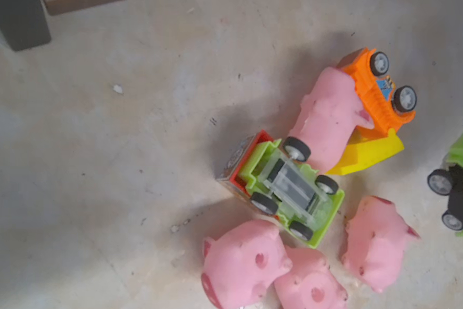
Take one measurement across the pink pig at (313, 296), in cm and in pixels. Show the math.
Real span: about 3.2 cm
Edges: (280, 300), (347, 294)
Span in pixels = sqrt((347 - 280)^2 + (300 - 294)^2) = 67 px
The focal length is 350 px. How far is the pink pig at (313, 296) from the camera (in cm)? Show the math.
Distance = focal length * real span / span in pixels = 350 * 3.2 / 67 = 16.7 cm
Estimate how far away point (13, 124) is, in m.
0.137
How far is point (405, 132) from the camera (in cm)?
22.1
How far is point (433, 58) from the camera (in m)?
0.229
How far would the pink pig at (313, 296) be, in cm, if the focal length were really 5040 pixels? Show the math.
Distance = focal length * real span / span in pixels = 5040 * 3.2 / 67 = 240.7 cm
